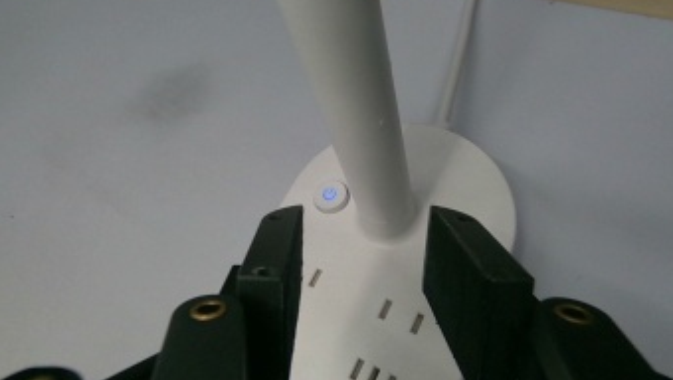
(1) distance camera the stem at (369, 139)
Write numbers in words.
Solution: five inches
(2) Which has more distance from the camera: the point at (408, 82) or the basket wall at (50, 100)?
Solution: no basket wall in view
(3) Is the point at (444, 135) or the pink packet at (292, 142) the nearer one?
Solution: not in the image
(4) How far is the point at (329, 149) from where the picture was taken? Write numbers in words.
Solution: eight inches
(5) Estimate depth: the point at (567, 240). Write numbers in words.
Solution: seven inches
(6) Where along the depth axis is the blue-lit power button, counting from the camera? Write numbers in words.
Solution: seven inches
